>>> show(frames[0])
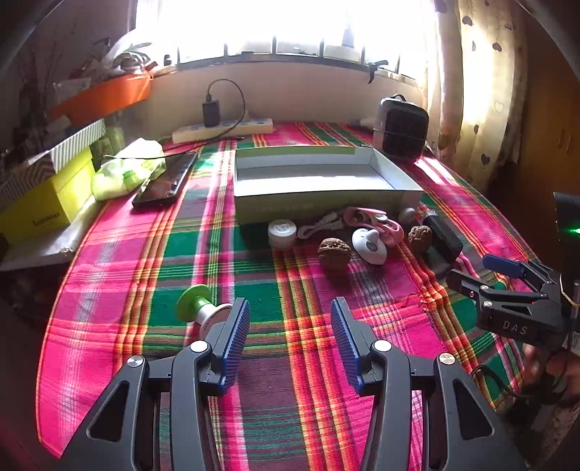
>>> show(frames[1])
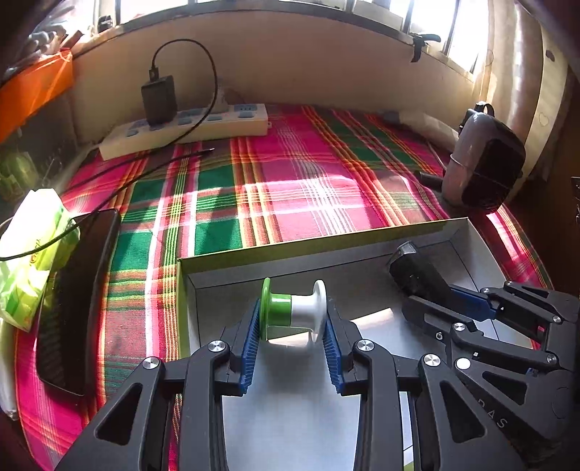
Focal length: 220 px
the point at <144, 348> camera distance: 0.107 m
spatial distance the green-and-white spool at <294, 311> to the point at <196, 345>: 0.056 m
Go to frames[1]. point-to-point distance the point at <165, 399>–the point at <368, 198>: 0.221 m
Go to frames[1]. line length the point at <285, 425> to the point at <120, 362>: 0.108 m
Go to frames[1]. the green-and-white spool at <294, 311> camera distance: 0.103 m
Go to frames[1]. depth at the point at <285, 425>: 0.092 m
